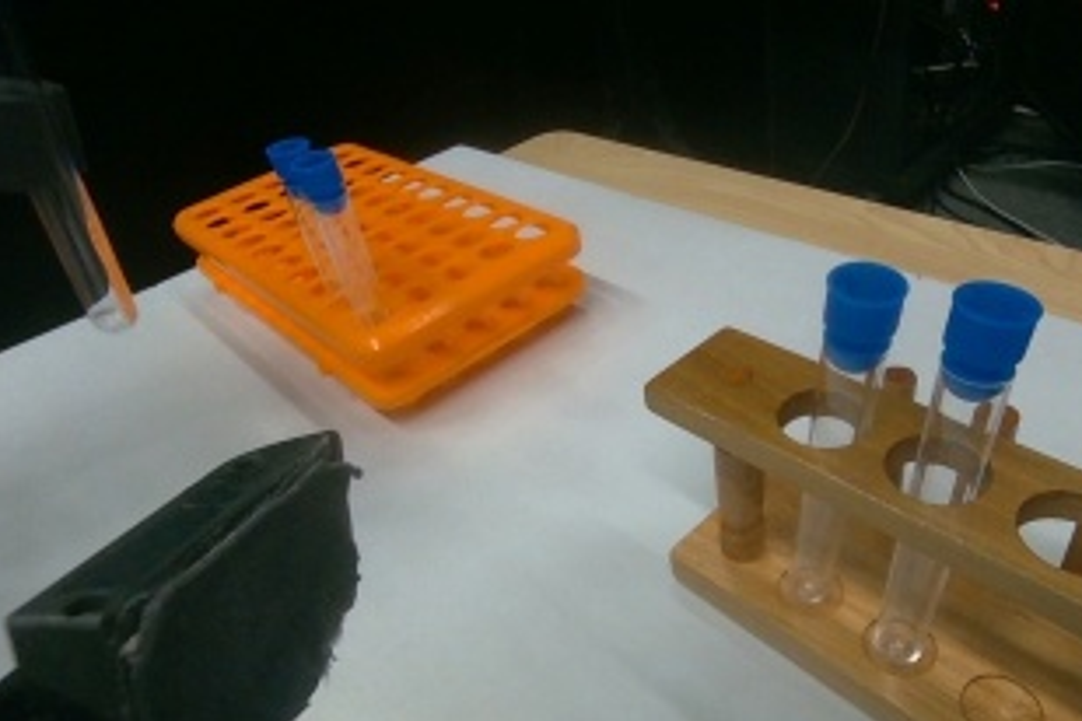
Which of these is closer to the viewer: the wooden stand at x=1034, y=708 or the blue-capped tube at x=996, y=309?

The blue-capped tube

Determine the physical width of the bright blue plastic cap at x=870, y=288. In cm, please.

Approximately 1.4 centimetres

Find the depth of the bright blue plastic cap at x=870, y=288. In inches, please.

Approximately 6.0 inches

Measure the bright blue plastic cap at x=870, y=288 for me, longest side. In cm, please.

Approximately 2.2 centimetres

